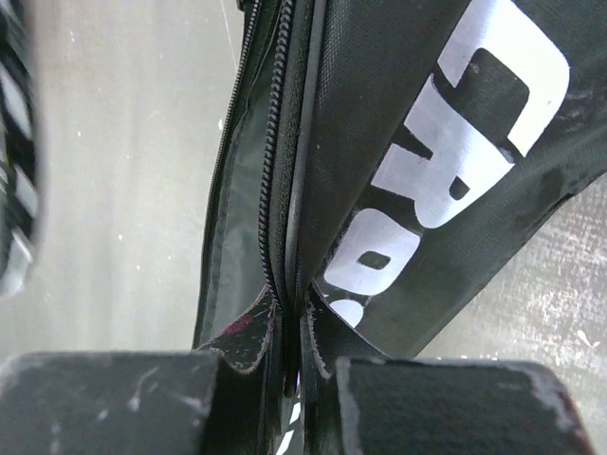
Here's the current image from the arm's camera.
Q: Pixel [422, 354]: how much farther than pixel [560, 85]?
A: 6.6cm
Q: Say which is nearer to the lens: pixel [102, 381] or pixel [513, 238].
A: pixel [102, 381]
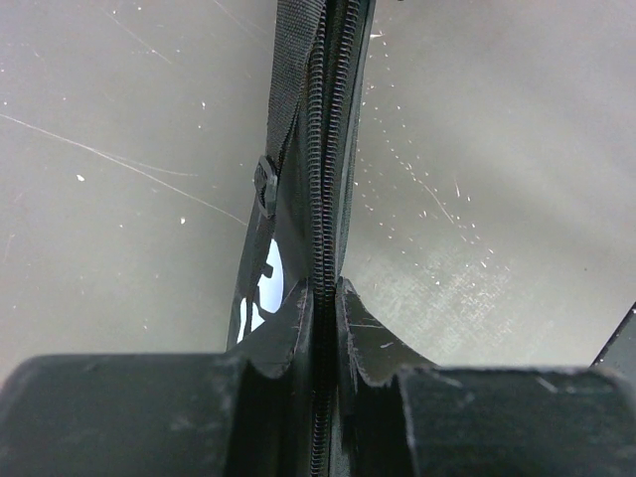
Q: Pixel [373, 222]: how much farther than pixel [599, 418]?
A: 28.2cm
